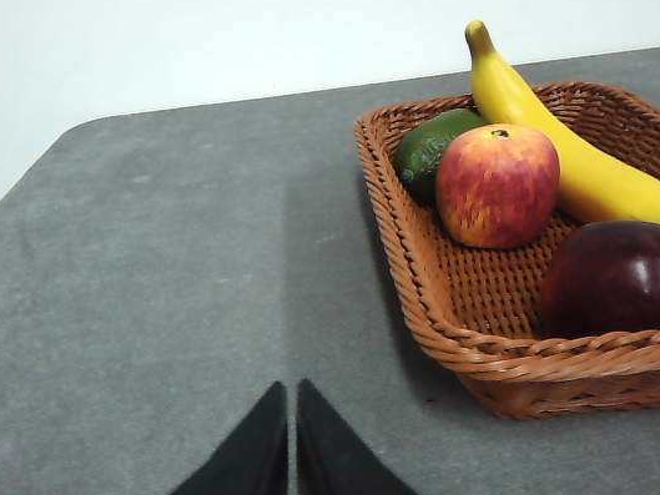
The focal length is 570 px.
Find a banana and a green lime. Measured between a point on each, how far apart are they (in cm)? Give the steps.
Banana: pixel (577, 161), depth: about 34.4 cm
Green lime: pixel (432, 150), depth: about 37.2 cm
Offset across the image: about 8.1 cm
Depth offset = 37.2 - 34.4 = 2.8 cm
Total distance = sqrt(offset across the image^2 + depth offset^2) = sqrt(8.1^2 + 2.8^2) = 8.6 cm
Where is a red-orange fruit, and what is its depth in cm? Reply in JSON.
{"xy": [498, 185], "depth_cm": 31.0}
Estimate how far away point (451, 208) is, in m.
0.335
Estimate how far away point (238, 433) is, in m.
0.098
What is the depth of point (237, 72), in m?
0.685
